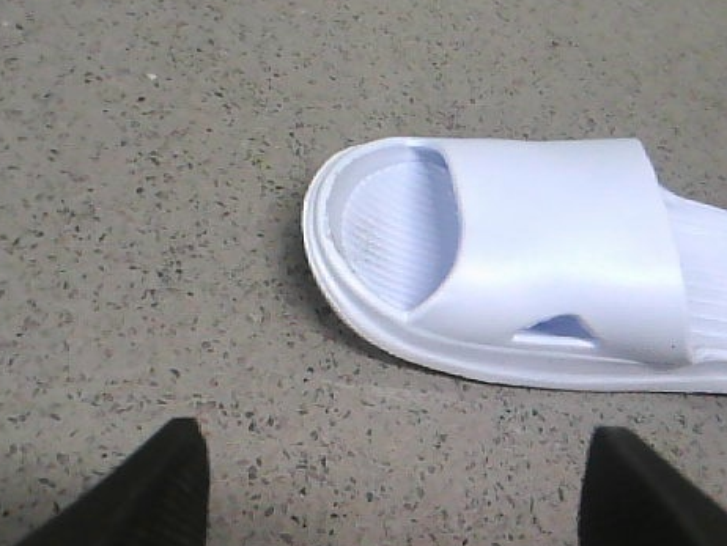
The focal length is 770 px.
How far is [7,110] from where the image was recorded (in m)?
0.275

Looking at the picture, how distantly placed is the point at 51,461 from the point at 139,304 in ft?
0.179

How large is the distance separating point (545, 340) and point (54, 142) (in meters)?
0.182

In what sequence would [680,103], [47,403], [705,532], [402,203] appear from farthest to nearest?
[680,103], [402,203], [47,403], [705,532]

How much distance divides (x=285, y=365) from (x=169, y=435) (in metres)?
0.152

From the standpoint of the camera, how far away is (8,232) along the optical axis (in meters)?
0.251

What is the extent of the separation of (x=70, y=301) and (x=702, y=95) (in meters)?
0.351

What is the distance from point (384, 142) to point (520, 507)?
0.137 meters

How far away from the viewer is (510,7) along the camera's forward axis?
411 mm

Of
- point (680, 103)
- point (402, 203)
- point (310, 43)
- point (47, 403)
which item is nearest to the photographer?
point (47, 403)

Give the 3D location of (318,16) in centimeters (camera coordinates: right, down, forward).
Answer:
(-2.0, -11.8, 35.5)

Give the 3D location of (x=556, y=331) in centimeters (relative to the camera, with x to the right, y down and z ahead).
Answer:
(6.6, 2.0, 26.3)

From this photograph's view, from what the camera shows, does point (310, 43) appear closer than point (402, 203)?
No

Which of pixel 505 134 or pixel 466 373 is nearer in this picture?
pixel 466 373

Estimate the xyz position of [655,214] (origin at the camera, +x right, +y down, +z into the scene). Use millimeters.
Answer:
(101, -20, 265)

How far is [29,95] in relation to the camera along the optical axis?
0.923ft

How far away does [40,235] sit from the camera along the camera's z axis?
25.4 centimetres

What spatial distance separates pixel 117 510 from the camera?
86mm

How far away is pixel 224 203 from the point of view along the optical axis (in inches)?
11.15

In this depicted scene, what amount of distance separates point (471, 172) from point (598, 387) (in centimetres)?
9.3

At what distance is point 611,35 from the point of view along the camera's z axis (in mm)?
428

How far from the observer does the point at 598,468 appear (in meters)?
0.106
